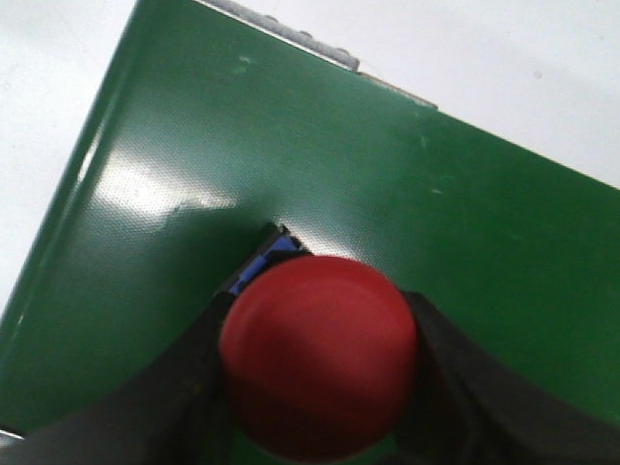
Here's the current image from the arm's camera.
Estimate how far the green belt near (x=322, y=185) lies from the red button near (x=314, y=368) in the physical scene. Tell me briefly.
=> 8.6 cm
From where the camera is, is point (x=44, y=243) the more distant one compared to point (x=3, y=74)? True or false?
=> false
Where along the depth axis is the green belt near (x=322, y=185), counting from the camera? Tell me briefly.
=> The depth is 17.0 cm.
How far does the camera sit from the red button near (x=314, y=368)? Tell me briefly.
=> Looks like 9.5 cm.
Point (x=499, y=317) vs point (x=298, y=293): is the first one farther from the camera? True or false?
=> true
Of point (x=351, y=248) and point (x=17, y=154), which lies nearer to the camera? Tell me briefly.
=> Point (x=351, y=248) is closer to the camera.
